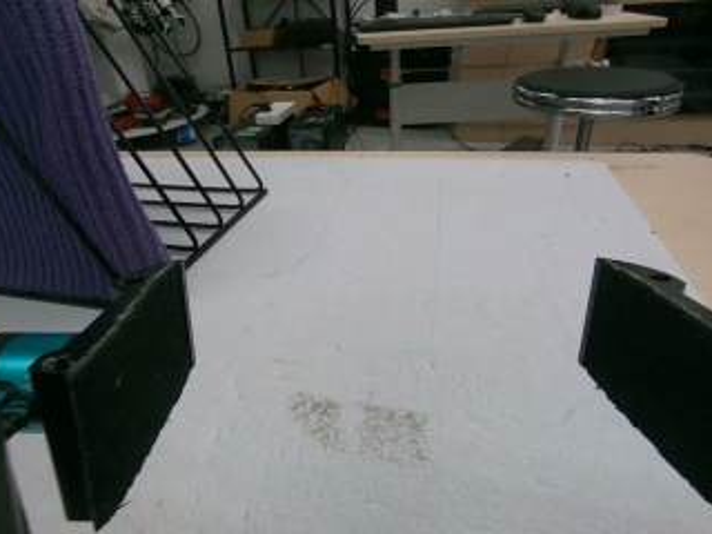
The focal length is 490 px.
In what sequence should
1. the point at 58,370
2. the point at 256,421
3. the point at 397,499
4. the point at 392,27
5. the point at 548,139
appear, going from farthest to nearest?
1. the point at 548,139
2. the point at 392,27
3. the point at 256,421
4. the point at 397,499
5. the point at 58,370

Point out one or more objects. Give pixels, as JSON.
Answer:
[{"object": "rack", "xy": [199, 190]}]

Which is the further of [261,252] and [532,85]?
[532,85]

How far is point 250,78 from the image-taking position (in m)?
3.249

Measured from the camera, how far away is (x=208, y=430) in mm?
174

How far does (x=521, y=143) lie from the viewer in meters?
2.303

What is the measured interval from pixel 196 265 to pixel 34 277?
8.3 cm

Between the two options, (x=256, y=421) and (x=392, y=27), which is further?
(x=392, y=27)

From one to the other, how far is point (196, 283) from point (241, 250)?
0.132 ft

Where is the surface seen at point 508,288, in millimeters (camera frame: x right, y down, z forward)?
(75, 10, 243)

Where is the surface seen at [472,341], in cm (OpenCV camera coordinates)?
(5.0, 3.2, 21.1)

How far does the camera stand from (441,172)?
38.6 cm

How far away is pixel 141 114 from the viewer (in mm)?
2685

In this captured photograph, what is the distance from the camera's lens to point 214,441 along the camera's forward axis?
170 mm

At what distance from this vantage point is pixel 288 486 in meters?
0.154

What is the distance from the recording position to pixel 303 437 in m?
0.170

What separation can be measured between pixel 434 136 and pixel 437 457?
2.657 metres

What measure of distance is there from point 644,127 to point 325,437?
2.606 metres
